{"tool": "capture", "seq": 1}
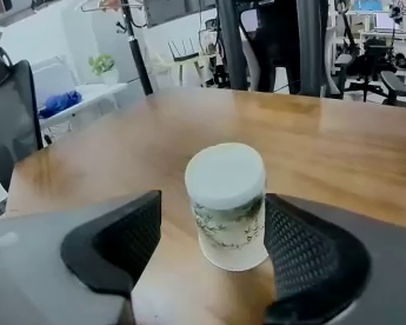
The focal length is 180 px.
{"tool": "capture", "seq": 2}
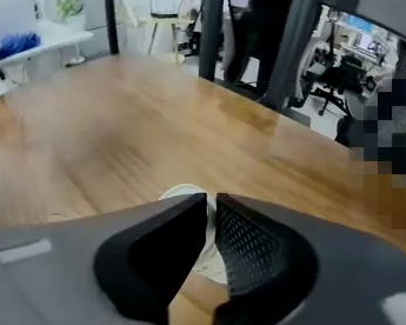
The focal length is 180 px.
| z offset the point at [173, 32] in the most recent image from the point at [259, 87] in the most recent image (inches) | 22.9 |
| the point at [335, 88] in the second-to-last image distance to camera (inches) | 31.2 |
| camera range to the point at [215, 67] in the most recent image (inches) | 16.9 |
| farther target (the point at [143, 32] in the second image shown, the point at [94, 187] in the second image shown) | point at [143, 32] in the second image shown |
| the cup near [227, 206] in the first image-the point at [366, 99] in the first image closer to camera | cup near [227, 206] in the first image |
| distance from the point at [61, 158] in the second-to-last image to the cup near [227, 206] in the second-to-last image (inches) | 17.3 |
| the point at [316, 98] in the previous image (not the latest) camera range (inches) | 13.0 |
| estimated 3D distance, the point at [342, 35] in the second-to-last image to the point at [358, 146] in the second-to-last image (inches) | 109.1 |
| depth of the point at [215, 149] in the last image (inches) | 11.4 |
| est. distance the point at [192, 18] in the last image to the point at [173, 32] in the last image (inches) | 9.7 |
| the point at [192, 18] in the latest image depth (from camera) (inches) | 51.3 |
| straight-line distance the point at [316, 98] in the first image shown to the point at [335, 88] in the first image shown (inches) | 28.7 |
